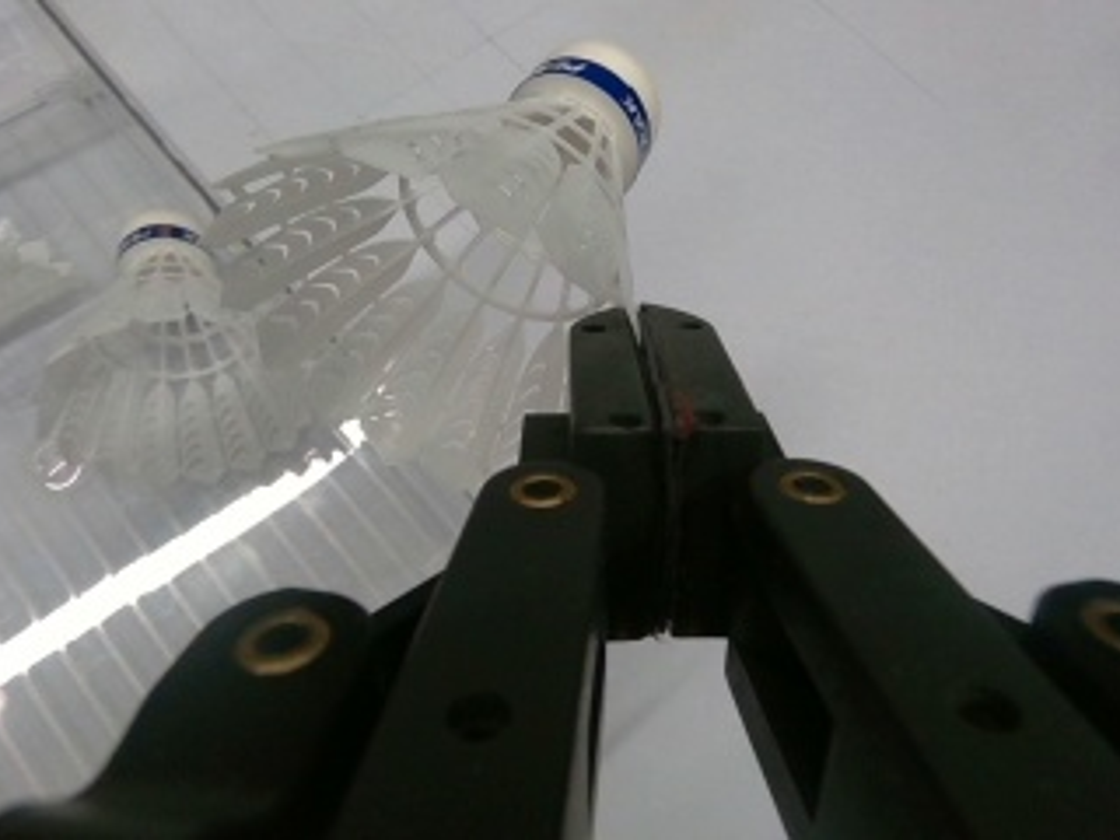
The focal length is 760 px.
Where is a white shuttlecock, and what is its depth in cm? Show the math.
Position in the image: (166, 404)
Edges: (166, 214), (174, 480)
Span in pixels = sqrt((174 - 166)^2 + (480 - 214)^2) = 266 px
True span ≈ 7.9 cm
Depth = focal length * true span / span in pixels = 760 * 7.9 / 266 = 22.6 cm
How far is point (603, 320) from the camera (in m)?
0.12
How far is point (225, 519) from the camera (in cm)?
22.0
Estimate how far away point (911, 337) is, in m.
0.26
